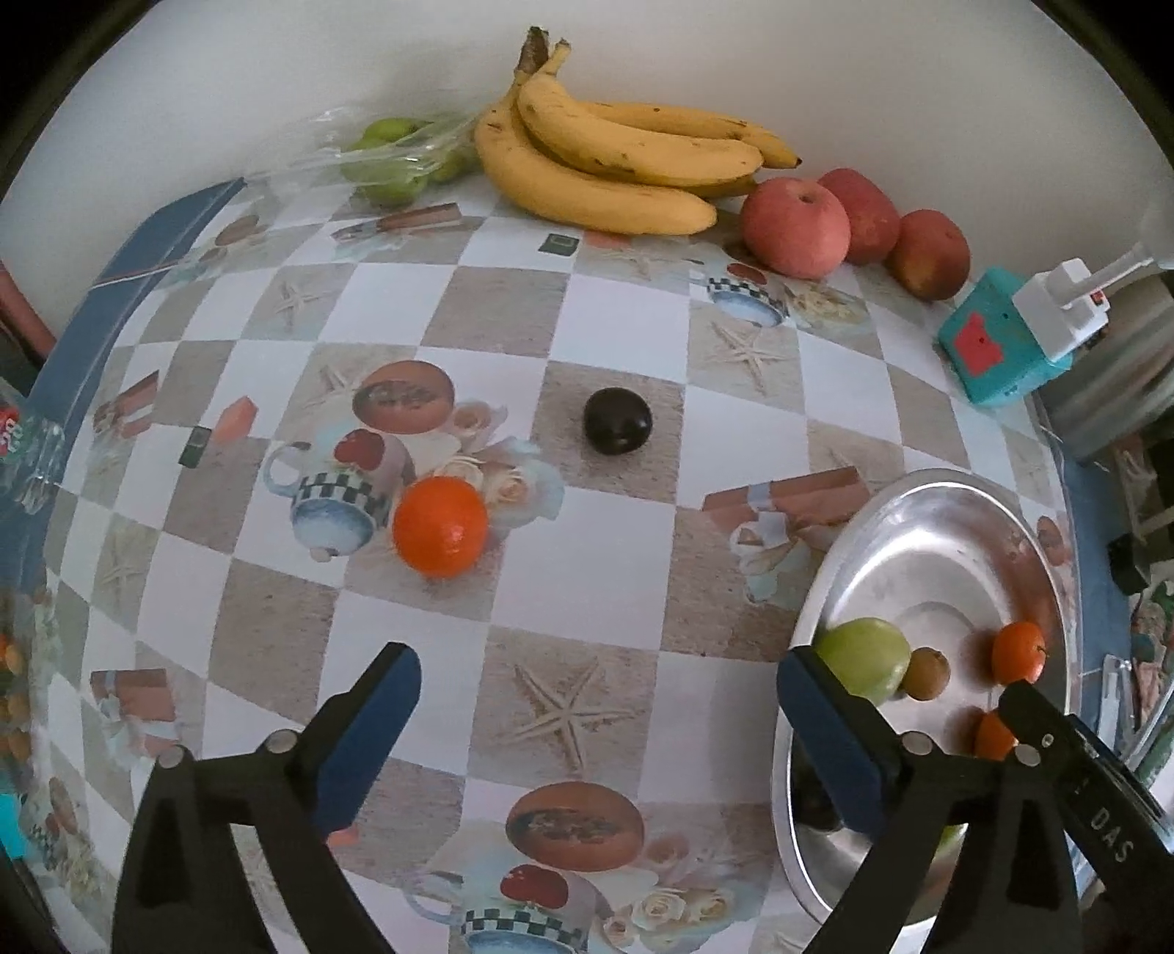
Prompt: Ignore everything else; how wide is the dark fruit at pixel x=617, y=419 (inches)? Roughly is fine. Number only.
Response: 1

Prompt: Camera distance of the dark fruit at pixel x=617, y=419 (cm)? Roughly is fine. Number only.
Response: 18

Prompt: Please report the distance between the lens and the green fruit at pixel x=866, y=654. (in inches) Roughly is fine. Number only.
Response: 6

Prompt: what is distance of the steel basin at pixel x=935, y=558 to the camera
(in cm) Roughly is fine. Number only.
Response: 19

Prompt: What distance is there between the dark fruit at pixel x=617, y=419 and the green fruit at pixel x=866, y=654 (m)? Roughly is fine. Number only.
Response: 0.13

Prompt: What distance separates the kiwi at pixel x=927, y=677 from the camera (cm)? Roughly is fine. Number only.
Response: 15

